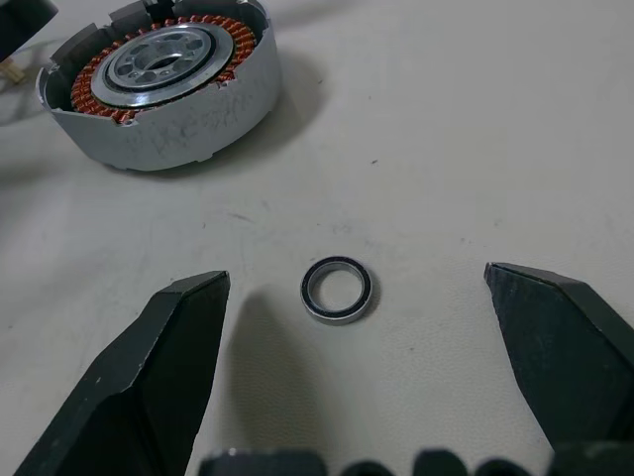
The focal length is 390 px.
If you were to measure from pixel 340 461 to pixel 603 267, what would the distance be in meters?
0.09

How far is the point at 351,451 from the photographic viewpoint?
0.09 meters

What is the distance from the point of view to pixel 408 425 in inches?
3.59

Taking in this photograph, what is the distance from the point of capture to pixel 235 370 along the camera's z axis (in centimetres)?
10.4

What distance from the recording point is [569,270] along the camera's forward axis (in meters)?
0.11

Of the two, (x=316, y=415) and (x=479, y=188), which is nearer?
(x=316, y=415)

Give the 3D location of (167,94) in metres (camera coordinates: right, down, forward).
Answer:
(-0.054, -0.053, 0.145)

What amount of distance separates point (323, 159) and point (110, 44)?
0.402 feet

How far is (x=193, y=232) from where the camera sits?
0.447 ft

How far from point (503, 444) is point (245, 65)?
5.48 inches

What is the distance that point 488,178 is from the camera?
5.17 inches

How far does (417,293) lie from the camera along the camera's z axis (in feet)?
0.36

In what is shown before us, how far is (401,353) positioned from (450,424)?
20 mm

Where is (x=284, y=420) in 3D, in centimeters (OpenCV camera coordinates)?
(-0.7, 4.5, 9.5)

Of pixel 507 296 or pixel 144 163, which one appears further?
pixel 144 163

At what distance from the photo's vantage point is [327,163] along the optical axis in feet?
0.48

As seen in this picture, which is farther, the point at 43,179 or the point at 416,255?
the point at 43,179

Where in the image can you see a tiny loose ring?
[337,289]
